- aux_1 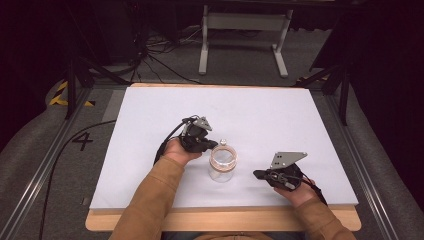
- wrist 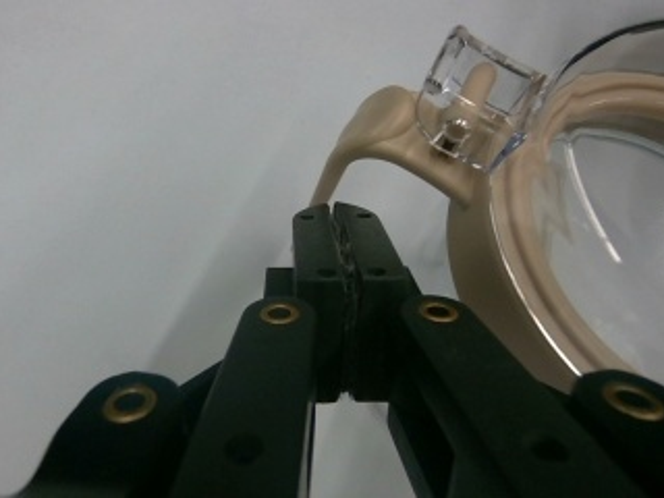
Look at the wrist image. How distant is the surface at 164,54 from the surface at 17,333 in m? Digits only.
0.136
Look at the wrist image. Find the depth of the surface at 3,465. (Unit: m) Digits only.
0.124
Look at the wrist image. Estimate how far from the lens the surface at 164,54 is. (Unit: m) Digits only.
0.202
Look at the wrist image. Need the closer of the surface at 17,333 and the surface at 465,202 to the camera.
surface at 465,202
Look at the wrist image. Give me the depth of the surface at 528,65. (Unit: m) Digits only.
0.244
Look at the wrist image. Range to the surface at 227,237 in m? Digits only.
0.169
